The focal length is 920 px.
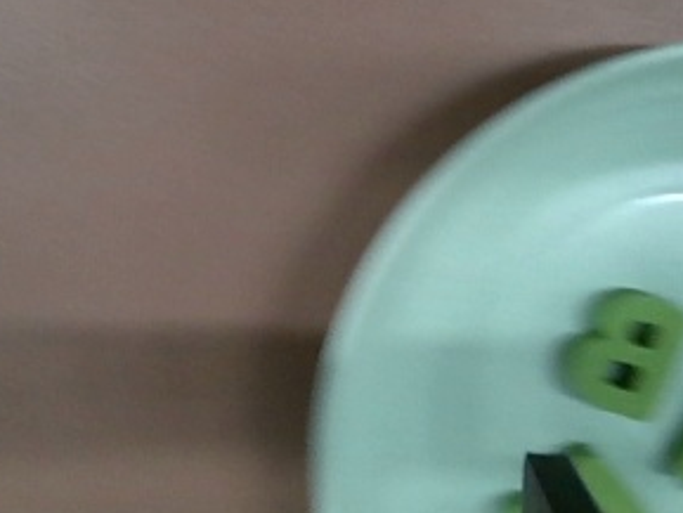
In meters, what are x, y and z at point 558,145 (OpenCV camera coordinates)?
(0.053, -0.027, 0.222)

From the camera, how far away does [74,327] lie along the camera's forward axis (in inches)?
9.39

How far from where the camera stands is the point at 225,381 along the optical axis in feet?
0.80

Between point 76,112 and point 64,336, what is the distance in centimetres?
5.8

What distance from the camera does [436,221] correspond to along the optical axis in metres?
0.22

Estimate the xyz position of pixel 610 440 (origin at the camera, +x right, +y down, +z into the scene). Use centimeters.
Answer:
(7.0, 4.8, 24.9)

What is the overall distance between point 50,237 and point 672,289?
0.527 feet

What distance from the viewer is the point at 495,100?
0.771 ft

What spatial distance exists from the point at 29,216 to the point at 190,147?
0.04 metres

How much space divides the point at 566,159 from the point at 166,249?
0.338 ft

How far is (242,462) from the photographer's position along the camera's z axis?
0.25 meters

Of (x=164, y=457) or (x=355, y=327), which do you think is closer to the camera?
(x=355, y=327)

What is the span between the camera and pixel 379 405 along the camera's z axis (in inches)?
9.27

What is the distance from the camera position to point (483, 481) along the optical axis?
249 millimetres

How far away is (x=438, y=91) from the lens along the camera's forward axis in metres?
0.23

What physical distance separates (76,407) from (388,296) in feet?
0.29

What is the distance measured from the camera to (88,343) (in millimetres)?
240

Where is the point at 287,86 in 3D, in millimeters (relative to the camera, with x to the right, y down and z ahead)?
(-14, -43, 230)

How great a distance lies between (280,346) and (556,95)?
96 millimetres
